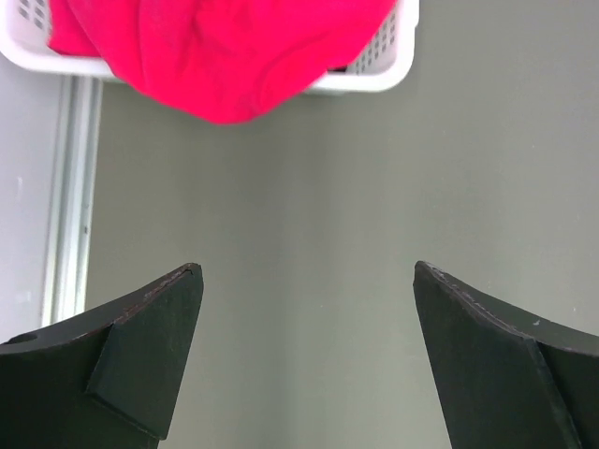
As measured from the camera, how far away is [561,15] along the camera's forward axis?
44.2 centimetres

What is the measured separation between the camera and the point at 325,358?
1.289ft

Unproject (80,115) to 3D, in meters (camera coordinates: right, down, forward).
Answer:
(-0.243, -0.119, 0.393)

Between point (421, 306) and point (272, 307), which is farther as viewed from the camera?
point (272, 307)

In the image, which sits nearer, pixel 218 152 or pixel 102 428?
pixel 102 428

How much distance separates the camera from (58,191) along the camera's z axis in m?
0.390

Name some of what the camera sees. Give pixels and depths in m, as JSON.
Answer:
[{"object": "white basket", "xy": [379, 65], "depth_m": 0.340}]

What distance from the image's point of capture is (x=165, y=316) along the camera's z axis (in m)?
0.112

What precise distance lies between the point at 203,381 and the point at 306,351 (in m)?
0.112

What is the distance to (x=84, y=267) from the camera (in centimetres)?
38.2

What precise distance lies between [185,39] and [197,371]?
0.313m

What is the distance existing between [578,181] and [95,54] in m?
0.524

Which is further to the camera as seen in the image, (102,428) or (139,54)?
(139,54)

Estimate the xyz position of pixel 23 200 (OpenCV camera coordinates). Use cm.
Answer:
(-28.8, -2.5, 37.1)

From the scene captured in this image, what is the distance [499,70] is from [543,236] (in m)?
0.202

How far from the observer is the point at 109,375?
0.268ft

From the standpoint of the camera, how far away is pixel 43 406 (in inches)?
2.47

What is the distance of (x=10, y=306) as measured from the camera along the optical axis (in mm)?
360
